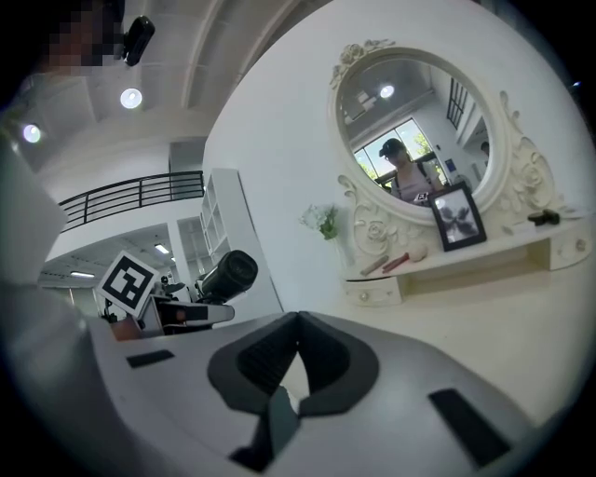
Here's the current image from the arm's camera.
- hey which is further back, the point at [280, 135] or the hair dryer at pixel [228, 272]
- the point at [280, 135]
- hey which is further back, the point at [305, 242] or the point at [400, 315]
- the point at [305, 242]
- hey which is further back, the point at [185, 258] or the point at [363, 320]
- the point at [185, 258]
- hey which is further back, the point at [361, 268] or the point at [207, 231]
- the point at [207, 231]
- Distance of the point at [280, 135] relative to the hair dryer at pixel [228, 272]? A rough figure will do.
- approx. 33 inches
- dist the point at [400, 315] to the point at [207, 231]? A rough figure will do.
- approx. 74 inches
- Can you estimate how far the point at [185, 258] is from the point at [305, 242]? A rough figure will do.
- approx. 114 inches
